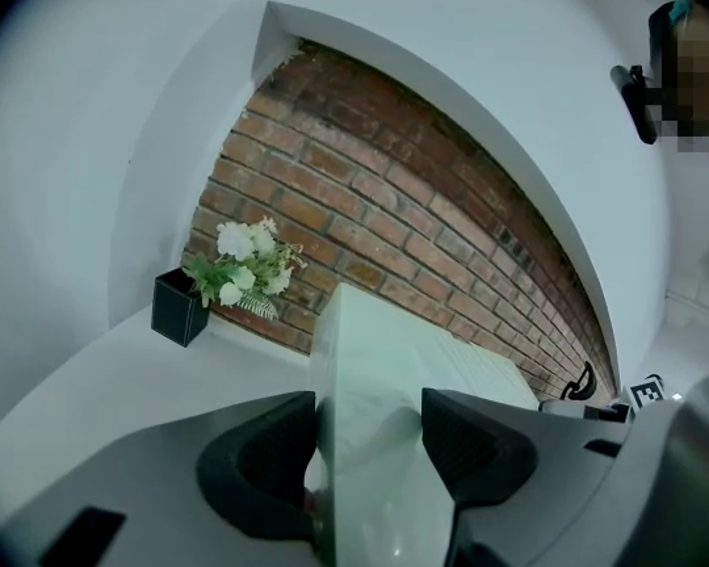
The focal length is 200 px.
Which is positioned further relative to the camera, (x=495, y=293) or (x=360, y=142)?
(x=495, y=293)

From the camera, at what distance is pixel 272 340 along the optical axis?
498 mm

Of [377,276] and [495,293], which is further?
[495,293]

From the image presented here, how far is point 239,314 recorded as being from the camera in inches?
18.53

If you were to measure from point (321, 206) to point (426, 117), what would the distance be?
1.111ft

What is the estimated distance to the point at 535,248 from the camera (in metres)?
0.509

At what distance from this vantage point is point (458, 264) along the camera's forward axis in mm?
496

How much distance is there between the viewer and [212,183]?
1.262ft

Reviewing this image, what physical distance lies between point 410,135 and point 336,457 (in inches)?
21.78

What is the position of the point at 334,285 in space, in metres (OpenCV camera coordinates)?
(-0.049, 0.005, 0.478)

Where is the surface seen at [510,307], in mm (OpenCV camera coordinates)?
(527, 77, 557)

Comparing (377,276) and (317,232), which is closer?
(317,232)

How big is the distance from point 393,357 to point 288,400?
0.206 feet

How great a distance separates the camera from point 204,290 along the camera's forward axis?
0.303m

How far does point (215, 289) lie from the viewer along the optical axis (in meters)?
0.300

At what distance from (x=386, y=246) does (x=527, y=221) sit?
1.543ft

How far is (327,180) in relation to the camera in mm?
414
